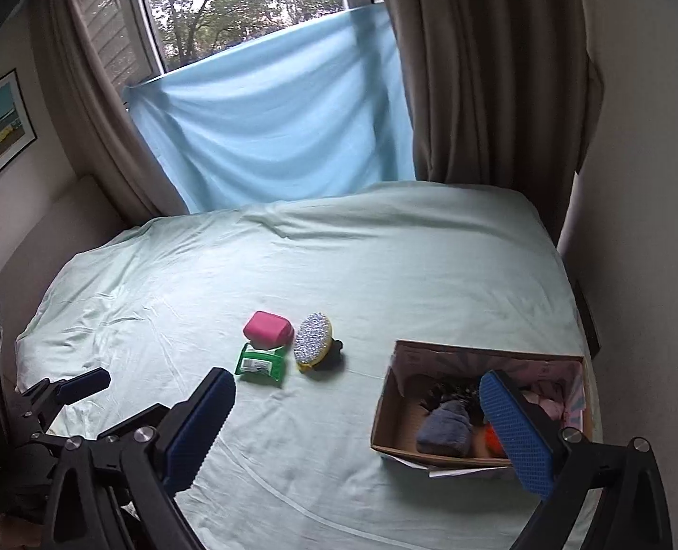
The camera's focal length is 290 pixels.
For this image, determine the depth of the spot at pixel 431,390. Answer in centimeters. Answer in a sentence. The spot at pixel 431,390 appears at a camera distance of 37.2 centimeters.
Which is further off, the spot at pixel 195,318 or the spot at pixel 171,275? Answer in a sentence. Between the spot at pixel 195,318 and the spot at pixel 171,275, the more distant from the lens is the spot at pixel 171,275.
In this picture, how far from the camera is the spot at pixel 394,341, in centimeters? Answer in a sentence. The z-distance from the camera to the spot at pixel 394,341 is 47.7 centimeters.
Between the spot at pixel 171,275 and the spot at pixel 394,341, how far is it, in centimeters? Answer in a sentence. distance from the spot at pixel 394,341 to the spot at pixel 171,275 is roughly 67.1 centimeters
